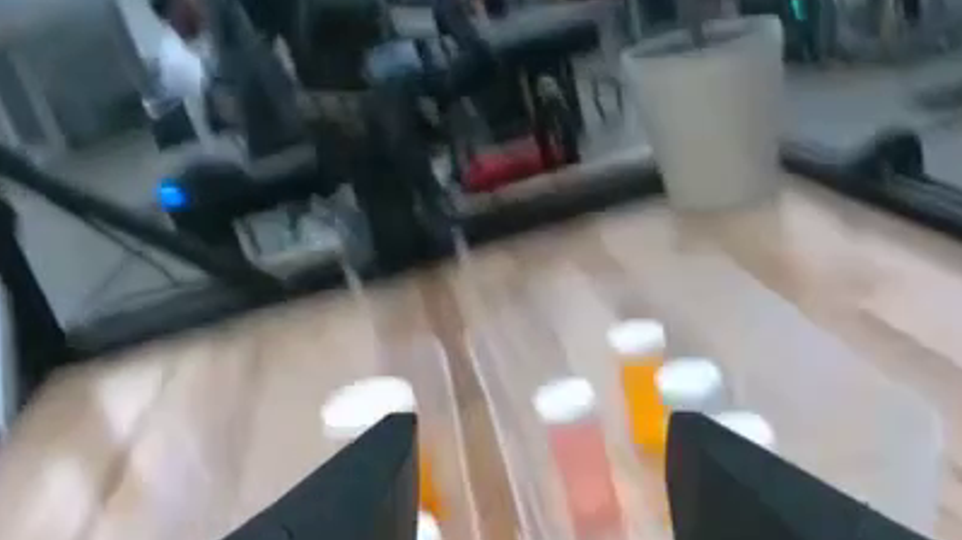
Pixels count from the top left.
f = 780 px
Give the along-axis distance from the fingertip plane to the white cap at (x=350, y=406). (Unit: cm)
Estimated 25.4 cm.

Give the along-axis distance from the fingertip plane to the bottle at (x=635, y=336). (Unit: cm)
Estimated 26.4 cm.

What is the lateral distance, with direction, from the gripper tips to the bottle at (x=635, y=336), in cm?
7.9 cm right, more or less.

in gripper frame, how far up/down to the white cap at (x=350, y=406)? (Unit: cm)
Shift 13.1 cm down.

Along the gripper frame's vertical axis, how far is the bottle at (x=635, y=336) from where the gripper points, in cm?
Shift 9.7 cm down.

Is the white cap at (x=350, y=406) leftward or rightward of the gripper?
Left.

